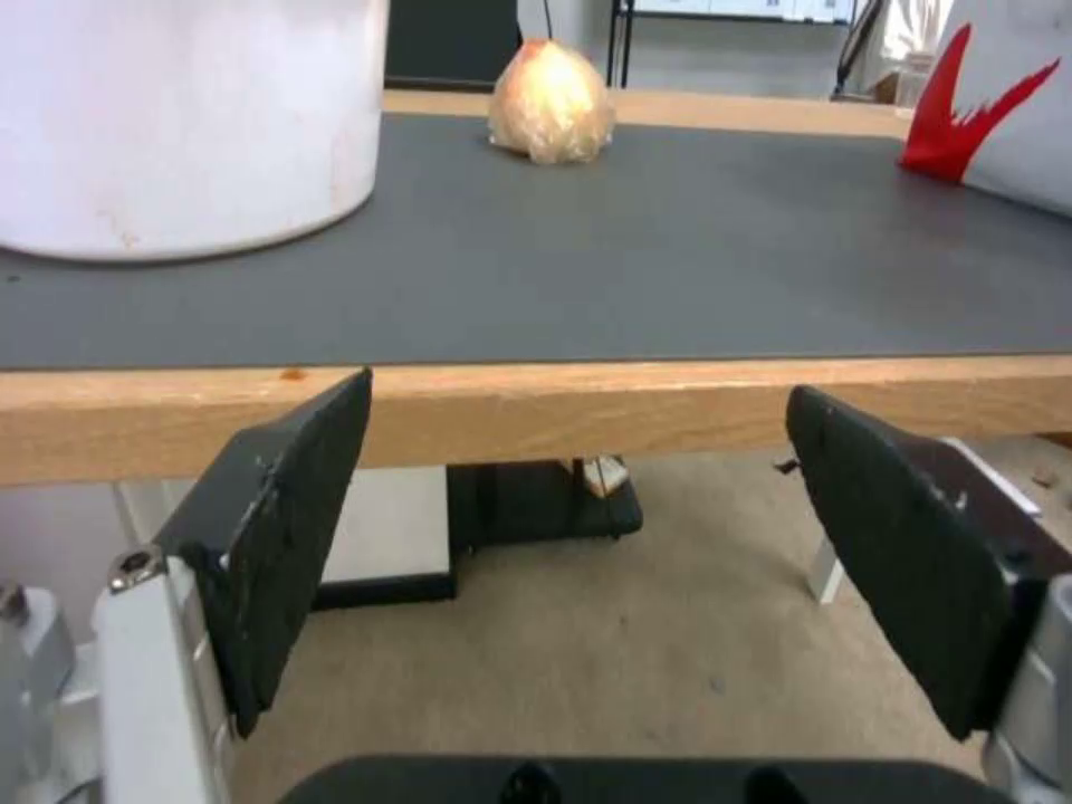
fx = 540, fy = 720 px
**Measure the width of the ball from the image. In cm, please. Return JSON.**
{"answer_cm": 9.3}

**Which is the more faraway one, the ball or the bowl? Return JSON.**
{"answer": "ball"}

